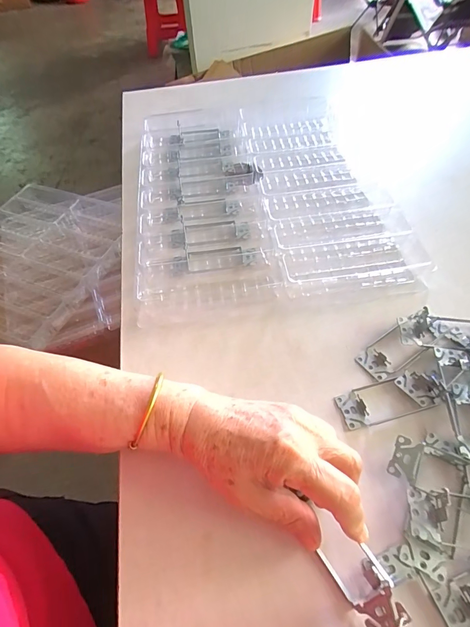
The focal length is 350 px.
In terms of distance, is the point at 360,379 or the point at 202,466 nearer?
the point at 202,466

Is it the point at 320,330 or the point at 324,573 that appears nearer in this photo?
the point at 324,573

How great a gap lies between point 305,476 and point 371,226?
343mm

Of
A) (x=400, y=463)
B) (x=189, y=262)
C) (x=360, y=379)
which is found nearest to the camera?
(x=400, y=463)

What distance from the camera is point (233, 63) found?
4.439 feet

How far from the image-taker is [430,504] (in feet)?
0.887

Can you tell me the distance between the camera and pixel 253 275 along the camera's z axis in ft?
1.402

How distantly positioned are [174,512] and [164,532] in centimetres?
1.5

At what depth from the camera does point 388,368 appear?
343 millimetres

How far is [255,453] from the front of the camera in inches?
9.38

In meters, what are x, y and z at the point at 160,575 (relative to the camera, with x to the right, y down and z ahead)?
(-0.056, 0.197, 0.260)

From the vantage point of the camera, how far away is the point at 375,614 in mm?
232

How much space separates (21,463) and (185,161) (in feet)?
1.633

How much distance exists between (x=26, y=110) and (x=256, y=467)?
2767mm

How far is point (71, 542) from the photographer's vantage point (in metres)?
0.365

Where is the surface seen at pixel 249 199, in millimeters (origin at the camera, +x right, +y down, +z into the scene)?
(21, -164, 499)

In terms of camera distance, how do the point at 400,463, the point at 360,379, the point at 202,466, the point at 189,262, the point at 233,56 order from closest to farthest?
the point at 202,466
the point at 400,463
the point at 360,379
the point at 189,262
the point at 233,56

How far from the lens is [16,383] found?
0.972ft

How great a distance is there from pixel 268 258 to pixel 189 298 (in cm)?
11.2

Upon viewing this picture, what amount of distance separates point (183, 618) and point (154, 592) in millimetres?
27

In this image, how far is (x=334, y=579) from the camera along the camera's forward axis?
0.252 metres

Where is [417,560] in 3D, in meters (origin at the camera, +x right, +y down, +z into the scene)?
(0.134, 0.182, 0.255)

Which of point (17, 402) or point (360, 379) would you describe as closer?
point (17, 402)
